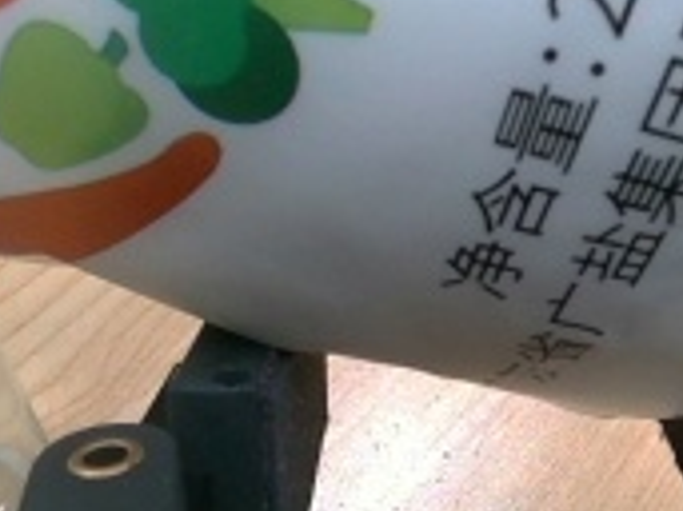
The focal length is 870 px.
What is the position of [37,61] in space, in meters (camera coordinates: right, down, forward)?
(-0.021, -0.013, 0.062)

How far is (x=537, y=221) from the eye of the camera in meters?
0.06

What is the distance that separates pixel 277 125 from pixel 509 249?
0.02 meters

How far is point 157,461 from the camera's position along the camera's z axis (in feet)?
0.23

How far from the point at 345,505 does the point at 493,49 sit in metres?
0.21

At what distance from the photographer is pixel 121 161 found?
0.07 meters

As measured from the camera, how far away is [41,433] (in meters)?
0.23

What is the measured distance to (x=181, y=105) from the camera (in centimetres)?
6.2

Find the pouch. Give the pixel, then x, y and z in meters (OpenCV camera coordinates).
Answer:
(405,85), at (0.004, -0.011, 0.058)

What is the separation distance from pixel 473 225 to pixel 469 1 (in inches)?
0.64

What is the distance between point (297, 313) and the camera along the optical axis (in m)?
0.07

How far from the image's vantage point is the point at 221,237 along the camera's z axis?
68 millimetres

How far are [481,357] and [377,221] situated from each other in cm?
1.7

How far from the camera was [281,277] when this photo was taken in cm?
7.0

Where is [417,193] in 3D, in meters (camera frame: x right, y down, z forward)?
(0.006, -0.004, 0.062)
